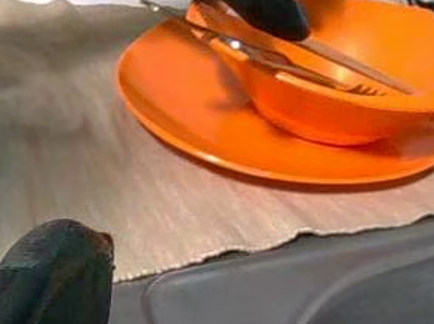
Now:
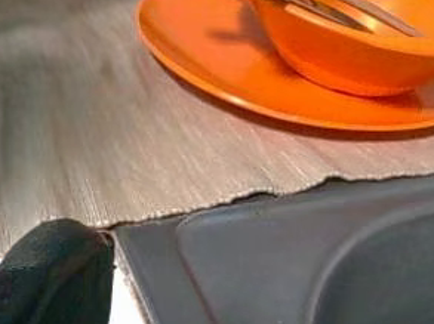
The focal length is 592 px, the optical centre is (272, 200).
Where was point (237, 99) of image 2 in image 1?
[212, 157]
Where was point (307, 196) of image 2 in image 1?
[279, 252]
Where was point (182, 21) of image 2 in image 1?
[163, 75]
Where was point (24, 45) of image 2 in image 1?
[5, 103]
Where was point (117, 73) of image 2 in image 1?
[96, 130]
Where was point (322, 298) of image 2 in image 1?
out of view
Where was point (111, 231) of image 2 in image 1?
hidden
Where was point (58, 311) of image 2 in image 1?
on the gripper
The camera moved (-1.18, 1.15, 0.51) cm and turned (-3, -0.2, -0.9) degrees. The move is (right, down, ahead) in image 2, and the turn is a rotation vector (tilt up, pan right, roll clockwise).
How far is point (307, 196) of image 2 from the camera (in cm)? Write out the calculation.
Same point in image 1: (279, 252)
Lens distortion: small
Corrected for the turn = (279, 252) rotated by (3, 0.2, 0.9) degrees = (280, 221)
Shift in x = 280 - 307 = -27 px
Pixels from centre = 280 - 272 = 8 px
Depth = (focal length × move right - pixels from centre × move ahead) / shift = (592 × (-1.18) - 8 × 0.51) / (-27) = (-698.56 - 4.08) / (-27) = -702.64 / (-27) = 26.0 cm
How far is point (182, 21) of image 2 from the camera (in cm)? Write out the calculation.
Same point in image 1: (163, 75)
Lens distortion: small
Corrected for the turn = (163, 75) rotated by (3, 0.2, 0.9) degrees = (166, 41)
Shift in y = 41 - 21 = 20 px
Pixels from centre = 41 - 200 = -159 px
Depth = (focal length × move down - pixels from centre × move ahead) / shift = (592 × 1.15 - (-159) × 0.51) / 20 = (680.8 - (-81.09)) / 20 = 761.89 / 20 = 38.1 cm
